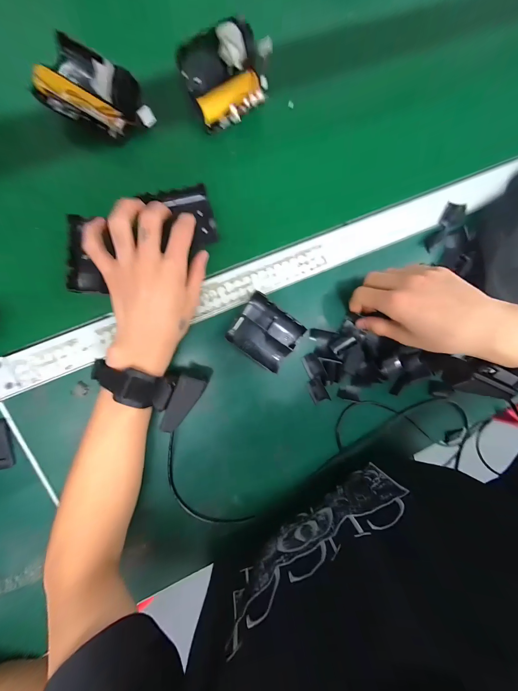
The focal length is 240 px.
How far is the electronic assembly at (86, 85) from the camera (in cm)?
24.4
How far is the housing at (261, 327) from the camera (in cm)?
29.2
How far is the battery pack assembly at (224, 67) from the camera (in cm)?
25.6
